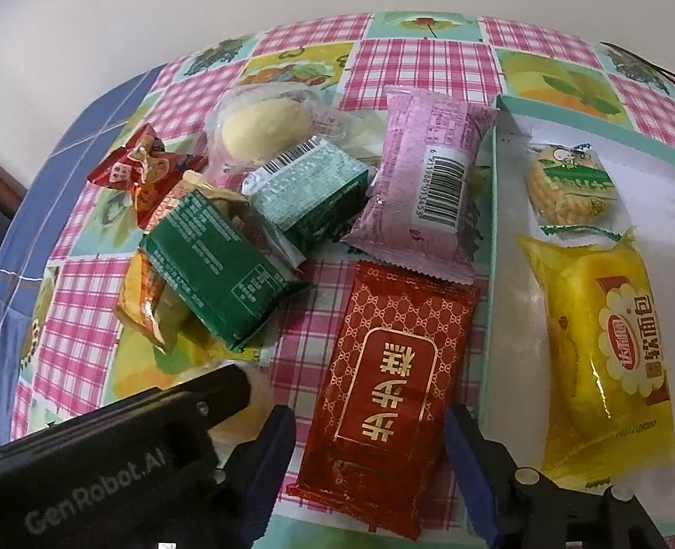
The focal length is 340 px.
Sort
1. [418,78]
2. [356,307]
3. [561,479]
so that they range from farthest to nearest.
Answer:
1. [418,78]
2. [356,307]
3. [561,479]

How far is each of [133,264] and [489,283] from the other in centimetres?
18.5

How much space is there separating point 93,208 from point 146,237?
0.666ft

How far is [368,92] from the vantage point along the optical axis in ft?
0.758

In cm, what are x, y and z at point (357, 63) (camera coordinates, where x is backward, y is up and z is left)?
(-25.3, 18.5, -1.3)

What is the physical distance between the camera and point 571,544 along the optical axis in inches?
3.33

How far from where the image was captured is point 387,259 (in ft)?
0.522

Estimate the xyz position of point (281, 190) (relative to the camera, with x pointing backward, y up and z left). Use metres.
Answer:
(-0.168, 0.044, 0.029)

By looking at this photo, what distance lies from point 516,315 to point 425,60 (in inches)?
8.86

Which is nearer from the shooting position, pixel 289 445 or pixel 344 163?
pixel 289 445

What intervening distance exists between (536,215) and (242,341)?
0.537 feet

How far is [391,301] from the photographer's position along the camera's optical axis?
0.148 metres

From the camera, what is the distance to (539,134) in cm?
17.4

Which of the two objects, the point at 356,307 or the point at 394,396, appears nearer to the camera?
the point at 394,396

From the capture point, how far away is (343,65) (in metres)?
0.256

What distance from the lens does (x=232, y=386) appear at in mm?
110

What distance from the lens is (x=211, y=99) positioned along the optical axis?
28.1 cm

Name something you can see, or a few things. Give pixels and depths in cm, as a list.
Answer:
- teal packet (313, 194): 16.4 cm
- red patterned packet (387, 375): 13.3 cm
- pink packet (428, 167): 14.2 cm
- yellow bread packet (608, 354): 8.4 cm
- biscuit packet (570, 184): 13.9 cm
- green packet (214, 266): 14.7 cm
